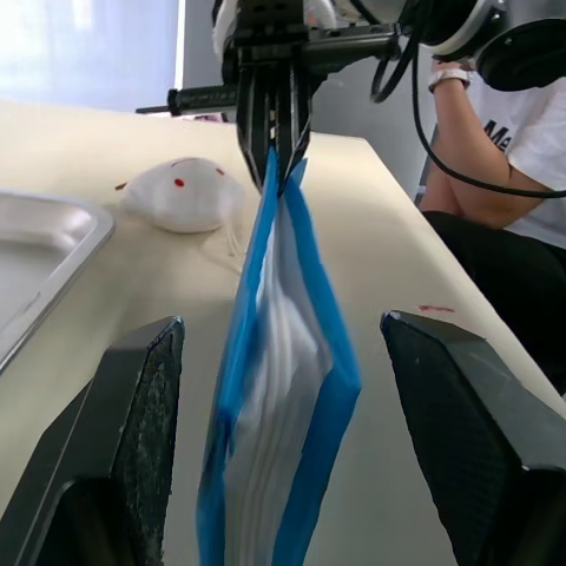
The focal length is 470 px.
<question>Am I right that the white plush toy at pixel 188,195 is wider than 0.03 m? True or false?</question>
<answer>True.</answer>
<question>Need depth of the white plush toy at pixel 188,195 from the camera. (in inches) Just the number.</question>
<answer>12.4</answer>
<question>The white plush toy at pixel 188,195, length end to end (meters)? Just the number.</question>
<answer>0.087</answer>
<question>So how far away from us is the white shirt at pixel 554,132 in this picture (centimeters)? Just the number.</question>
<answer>74.0</answer>
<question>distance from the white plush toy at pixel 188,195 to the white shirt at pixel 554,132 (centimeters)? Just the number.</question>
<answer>71.4</answer>
